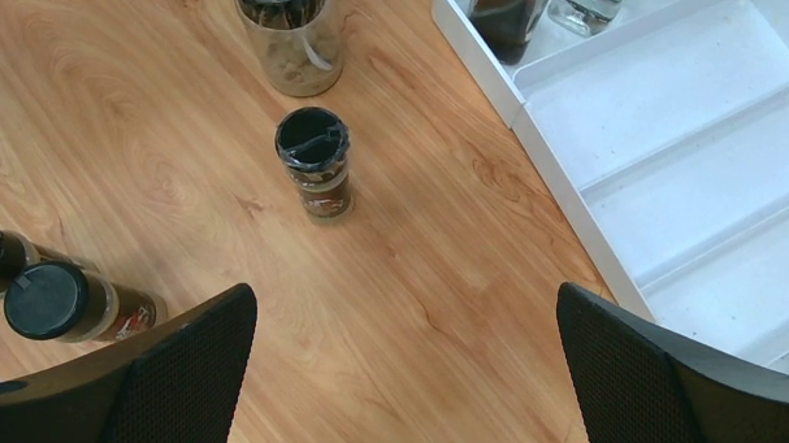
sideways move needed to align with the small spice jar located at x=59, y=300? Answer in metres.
left 0.176
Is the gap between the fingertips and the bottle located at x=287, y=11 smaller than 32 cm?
yes
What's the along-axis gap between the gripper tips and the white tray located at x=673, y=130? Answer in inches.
9.8
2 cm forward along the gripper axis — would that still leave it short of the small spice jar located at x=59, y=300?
yes
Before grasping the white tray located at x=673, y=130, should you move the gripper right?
yes
